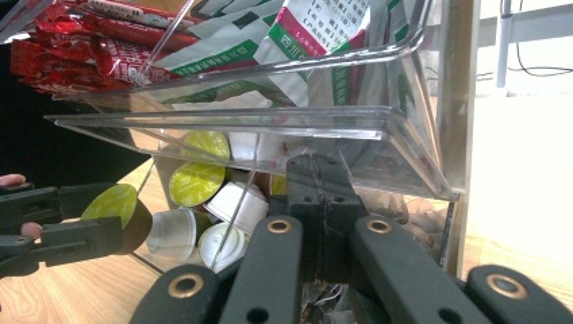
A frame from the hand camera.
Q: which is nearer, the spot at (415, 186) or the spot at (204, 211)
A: The spot at (415, 186)
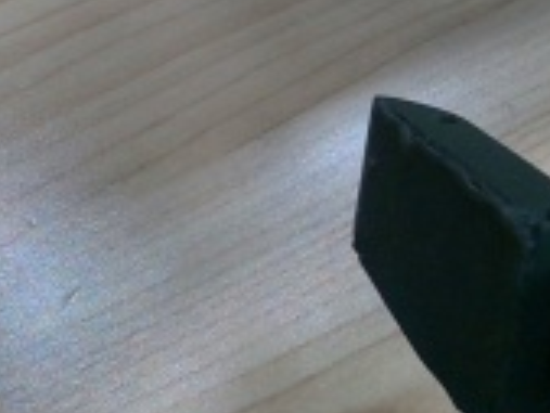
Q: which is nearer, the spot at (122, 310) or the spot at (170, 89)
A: The spot at (122, 310)
